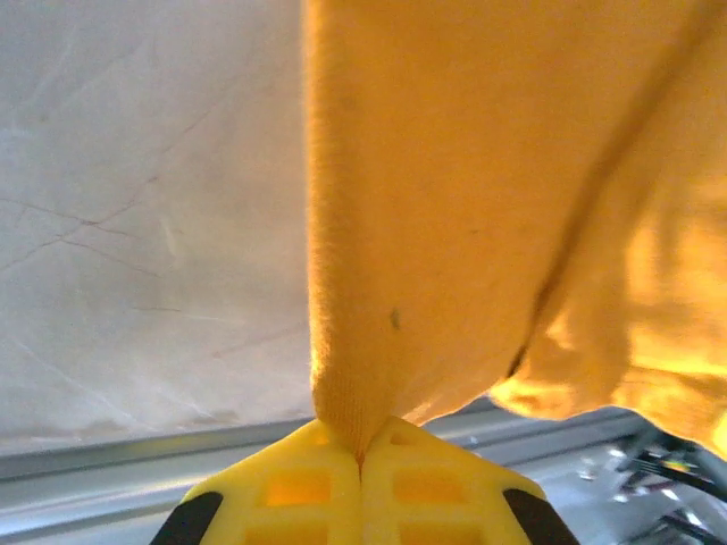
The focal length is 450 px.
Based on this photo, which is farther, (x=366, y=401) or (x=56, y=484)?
(x=56, y=484)

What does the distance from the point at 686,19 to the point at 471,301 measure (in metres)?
0.083

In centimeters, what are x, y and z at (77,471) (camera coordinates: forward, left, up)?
(12.5, 7.9, -5.6)

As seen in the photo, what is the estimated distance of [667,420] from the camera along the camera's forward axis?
0.162 meters

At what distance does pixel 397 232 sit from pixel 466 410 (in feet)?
0.403

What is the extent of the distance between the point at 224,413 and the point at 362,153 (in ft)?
0.289

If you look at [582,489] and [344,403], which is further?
[582,489]

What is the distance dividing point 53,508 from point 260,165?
12.2 centimetres

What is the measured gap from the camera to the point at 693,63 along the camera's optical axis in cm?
10.9

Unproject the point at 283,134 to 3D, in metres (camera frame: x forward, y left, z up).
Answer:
(0.086, 0.014, 0.027)

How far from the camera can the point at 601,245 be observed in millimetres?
138

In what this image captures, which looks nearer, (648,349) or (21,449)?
(21,449)

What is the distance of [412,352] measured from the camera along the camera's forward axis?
11.6 centimetres

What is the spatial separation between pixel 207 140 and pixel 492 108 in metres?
0.061

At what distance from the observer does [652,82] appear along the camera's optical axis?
0.367ft

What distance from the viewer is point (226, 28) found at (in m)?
0.072

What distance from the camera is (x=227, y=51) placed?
7.4 centimetres

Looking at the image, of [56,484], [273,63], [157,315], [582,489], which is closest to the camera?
[273,63]

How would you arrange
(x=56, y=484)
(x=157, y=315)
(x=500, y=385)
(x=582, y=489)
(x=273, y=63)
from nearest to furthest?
1. (x=273, y=63)
2. (x=157, y=315)
3. (x=56, y=484)
4. (x=500, y=385)
5. (x=582, y=489)

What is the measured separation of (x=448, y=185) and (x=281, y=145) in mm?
40

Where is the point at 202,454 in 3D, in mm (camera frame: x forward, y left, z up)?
(142, 49, -58)

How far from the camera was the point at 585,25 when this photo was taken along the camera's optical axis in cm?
9.6

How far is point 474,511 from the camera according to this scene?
0.061 m
